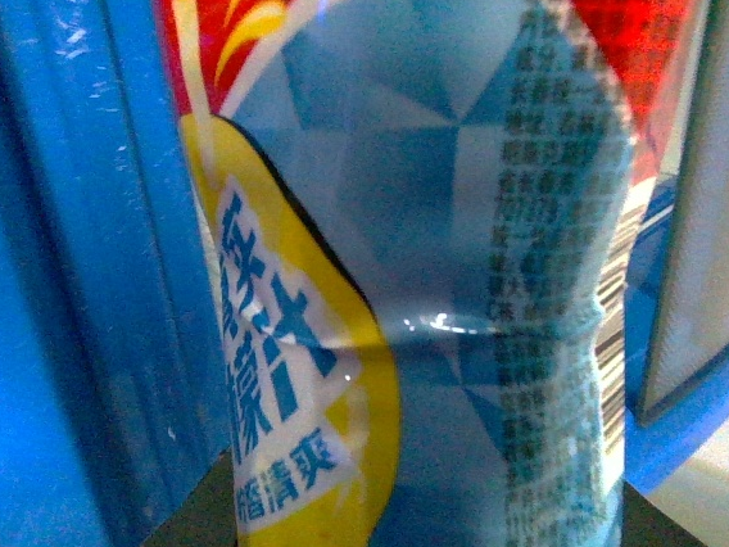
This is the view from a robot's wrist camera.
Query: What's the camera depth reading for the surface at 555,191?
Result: Around 5.3 centimetres.
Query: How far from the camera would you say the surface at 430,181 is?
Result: It's roughly 5.2 centimetres from the lens.
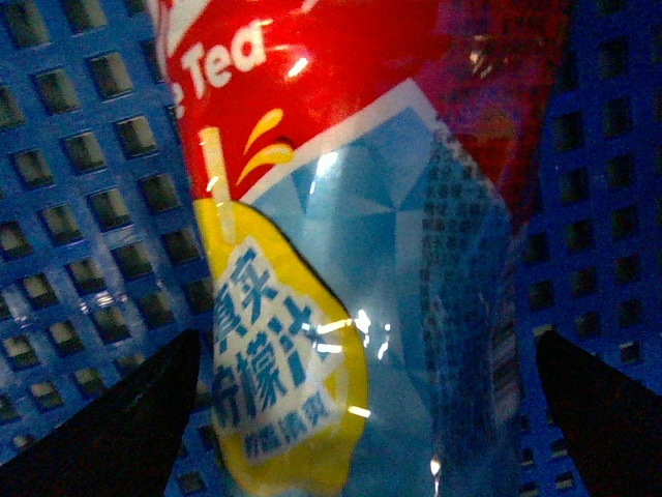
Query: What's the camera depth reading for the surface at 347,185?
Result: Around 6.4 centimetres.
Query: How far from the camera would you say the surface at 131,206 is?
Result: It's roughly 11.1 centimetres from the lens.
